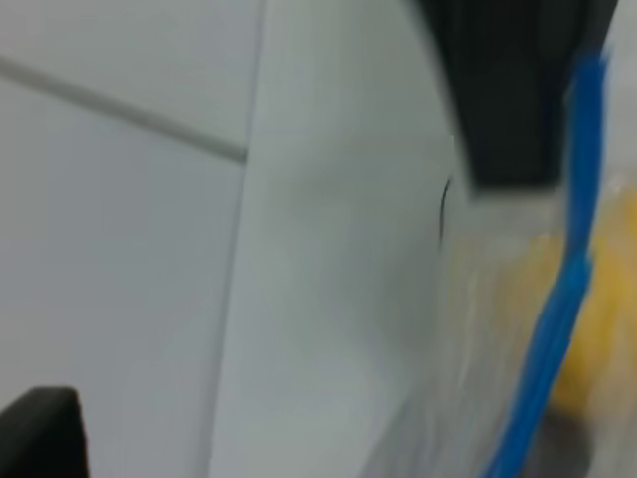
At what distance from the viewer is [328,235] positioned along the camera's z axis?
57.1cm

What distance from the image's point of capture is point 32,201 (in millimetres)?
610

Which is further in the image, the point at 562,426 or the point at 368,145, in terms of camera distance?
the point at 368,145

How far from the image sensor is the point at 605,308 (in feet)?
1.25

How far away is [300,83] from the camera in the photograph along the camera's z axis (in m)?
0.64

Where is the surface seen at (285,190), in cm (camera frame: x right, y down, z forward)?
(-2.1, -3.1, 62.1)

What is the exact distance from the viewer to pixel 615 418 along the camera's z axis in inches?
14.72

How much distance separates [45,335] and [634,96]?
0.37 m

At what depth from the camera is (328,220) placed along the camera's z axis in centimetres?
57.4

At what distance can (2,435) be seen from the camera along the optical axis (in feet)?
0.35

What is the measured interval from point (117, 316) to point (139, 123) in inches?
5.25

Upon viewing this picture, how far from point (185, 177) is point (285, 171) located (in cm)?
9.2

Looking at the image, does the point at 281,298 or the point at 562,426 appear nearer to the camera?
the point at 562,426

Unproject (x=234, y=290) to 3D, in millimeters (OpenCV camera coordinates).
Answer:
(-55, 34, 643)

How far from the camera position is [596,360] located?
15.07 inches

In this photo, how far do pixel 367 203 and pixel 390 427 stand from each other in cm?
13.1

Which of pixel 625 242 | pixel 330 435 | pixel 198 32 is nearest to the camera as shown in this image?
pixel 625 242

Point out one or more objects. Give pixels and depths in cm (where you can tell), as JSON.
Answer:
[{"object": "pear", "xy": [633, 276], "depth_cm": 37.8}, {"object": "strip", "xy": [559, 309]}]
